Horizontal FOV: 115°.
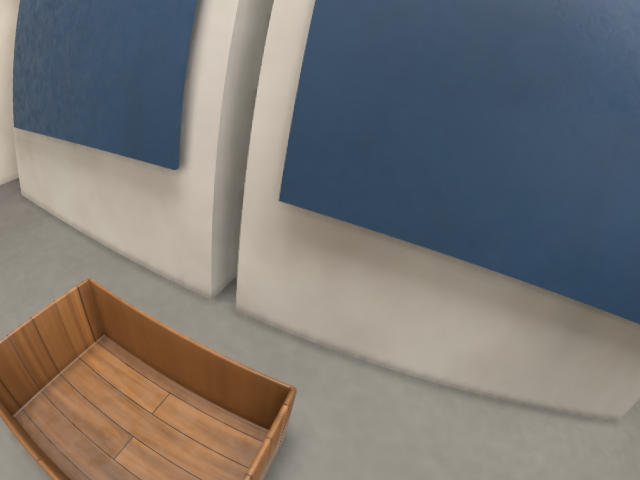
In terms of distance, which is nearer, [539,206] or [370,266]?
[539,206]

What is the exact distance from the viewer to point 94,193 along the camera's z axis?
41.93 inches

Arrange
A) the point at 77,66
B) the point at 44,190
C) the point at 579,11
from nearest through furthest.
1. the point at 579,11
2. the point at 77,66
3. the point at 44,190

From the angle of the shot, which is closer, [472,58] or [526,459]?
[472,58]

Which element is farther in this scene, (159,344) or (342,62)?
(159,344)

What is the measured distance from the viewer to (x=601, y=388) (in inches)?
28.05

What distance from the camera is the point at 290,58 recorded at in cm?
65.3

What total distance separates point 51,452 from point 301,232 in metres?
0.863

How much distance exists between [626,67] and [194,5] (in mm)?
1035

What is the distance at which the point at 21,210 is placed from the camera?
122.3 centimetres

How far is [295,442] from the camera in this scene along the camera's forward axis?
0.665 m

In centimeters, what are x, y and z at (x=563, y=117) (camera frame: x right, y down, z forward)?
(49.7, -25.0, 48.3)

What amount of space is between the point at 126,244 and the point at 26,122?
923 millimetres

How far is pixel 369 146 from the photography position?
648 millimetres

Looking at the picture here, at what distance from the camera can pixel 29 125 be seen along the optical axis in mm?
1027

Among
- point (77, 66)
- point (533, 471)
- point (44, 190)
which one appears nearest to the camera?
point (533, 471)

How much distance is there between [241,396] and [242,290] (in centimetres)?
40.0

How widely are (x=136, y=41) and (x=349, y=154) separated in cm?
72.4

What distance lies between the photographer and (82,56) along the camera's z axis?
0.777 metres

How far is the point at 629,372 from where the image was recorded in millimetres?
654

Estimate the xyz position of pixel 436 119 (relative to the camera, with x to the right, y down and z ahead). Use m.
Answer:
(0.234, -0.243, 0.581)

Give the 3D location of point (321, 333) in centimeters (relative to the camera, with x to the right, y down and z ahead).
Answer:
(0.5, 28.9, 95.6)

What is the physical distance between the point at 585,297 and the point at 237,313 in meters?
1.048
